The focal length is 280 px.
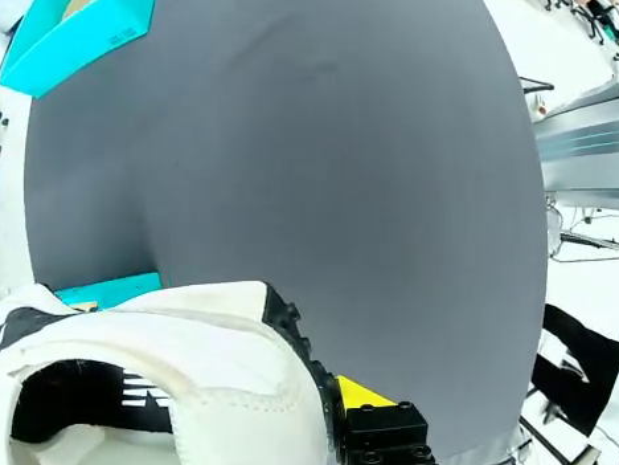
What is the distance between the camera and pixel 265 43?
1.144 feet

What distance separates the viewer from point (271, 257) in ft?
1.19

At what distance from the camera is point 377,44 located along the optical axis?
0.36 m

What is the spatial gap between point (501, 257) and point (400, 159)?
0.766 ft

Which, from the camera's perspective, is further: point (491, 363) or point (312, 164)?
point (491, 363)

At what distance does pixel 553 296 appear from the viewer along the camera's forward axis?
1.15 meters

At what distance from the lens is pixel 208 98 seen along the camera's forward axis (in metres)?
0.35

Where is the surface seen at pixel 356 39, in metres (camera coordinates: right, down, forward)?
(0.069, -0.303, 0.354)

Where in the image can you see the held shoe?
(156, 399)

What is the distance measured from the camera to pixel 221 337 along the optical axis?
76mm

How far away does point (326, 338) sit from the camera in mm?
370

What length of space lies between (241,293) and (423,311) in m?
0.34

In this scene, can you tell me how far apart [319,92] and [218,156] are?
0.16 meters

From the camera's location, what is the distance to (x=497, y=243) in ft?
1.24

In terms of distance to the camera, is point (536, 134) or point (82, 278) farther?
point (536, 134)

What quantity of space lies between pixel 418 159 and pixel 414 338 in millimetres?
262

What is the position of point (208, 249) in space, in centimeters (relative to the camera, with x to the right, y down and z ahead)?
(-13.6, 2.1, 35.8)

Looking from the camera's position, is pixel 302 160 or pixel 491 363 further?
pixel 491 363
